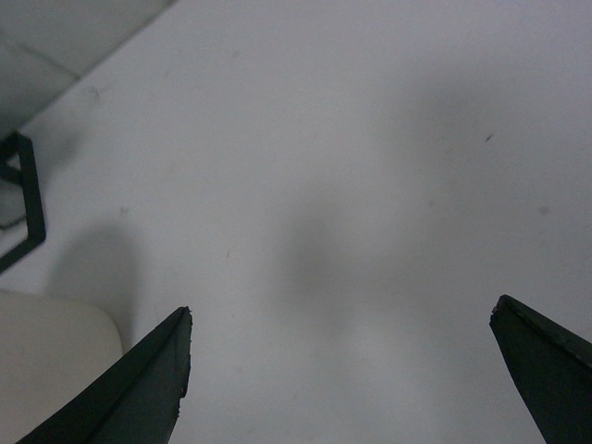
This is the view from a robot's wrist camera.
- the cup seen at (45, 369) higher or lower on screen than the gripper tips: lower
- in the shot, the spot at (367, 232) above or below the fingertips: above
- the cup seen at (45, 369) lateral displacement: left by 13.3 centimetres
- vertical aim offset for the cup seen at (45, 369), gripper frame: down by 8.3 centimetres
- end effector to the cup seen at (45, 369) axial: 4.5 centimetres
